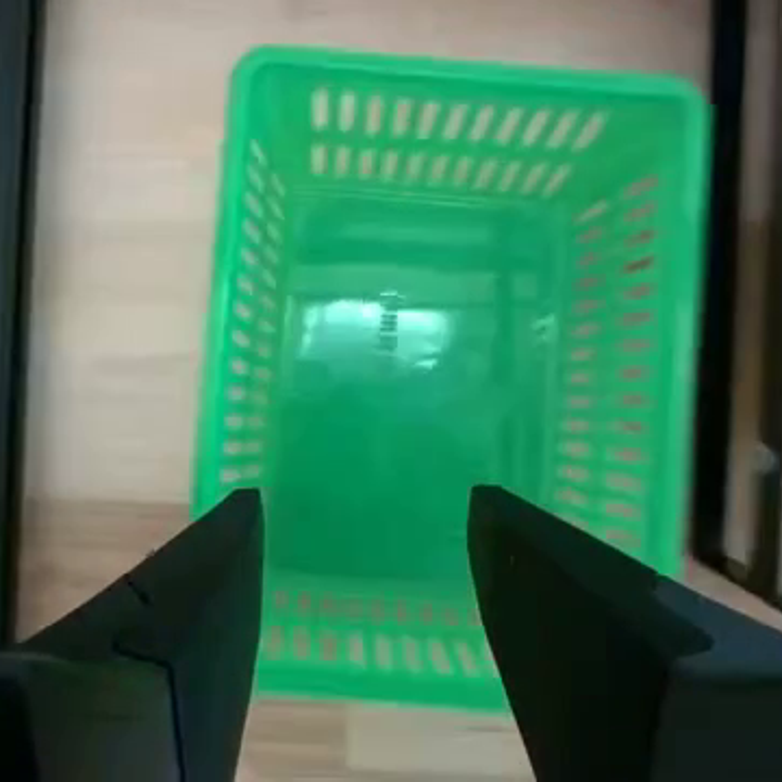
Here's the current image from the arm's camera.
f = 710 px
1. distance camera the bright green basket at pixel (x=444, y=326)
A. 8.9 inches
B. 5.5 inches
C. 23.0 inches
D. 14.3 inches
A.
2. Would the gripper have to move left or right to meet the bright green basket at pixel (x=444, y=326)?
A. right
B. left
A.
